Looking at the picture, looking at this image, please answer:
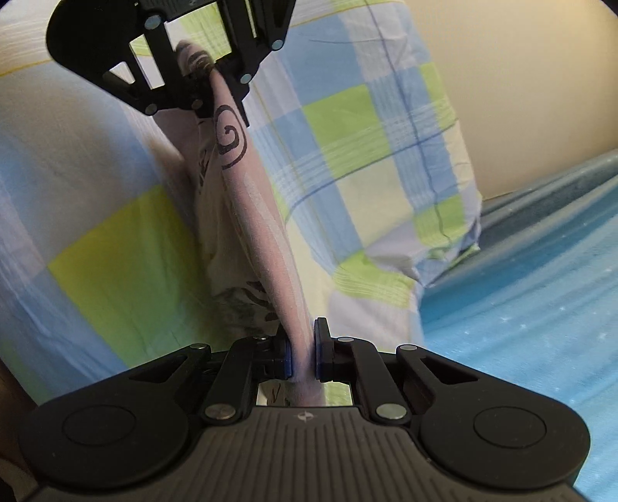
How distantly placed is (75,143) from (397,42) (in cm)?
64.8

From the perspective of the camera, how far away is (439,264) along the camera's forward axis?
2.489 feet

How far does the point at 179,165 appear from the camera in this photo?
0.26 metres

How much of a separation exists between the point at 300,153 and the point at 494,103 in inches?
28.60

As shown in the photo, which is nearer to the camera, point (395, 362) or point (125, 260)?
point (395, 362)

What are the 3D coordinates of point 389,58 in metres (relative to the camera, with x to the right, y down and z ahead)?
(0.188, -0.454, 0.507)

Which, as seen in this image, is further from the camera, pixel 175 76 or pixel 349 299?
pixel 349 299

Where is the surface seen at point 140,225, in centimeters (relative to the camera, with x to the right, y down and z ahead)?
(-13.5, -2.9, 20.6)

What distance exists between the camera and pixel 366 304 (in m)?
0.59

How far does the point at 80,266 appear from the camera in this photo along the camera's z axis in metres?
0.16

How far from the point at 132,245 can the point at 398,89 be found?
0.62m

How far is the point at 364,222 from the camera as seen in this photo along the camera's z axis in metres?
0.68

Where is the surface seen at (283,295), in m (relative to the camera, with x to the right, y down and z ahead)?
(-0.008, 0.013, 0.107)

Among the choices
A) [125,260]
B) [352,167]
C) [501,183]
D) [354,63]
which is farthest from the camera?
[501,183]

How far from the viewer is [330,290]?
61.5 cm

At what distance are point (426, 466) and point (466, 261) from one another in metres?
0.89

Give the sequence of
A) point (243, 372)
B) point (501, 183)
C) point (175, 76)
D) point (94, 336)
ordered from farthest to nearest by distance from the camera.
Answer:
1. point (501, 183)
2. point (94, 336)
3. point (175, 76)
4. point (243, 372)

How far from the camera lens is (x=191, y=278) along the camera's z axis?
0.24 meters

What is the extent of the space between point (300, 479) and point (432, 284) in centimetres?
86.4

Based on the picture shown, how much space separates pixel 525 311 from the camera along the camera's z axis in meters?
0.61

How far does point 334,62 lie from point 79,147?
0.53 m

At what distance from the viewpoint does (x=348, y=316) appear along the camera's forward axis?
0.56m

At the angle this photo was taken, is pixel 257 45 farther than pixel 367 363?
Yes
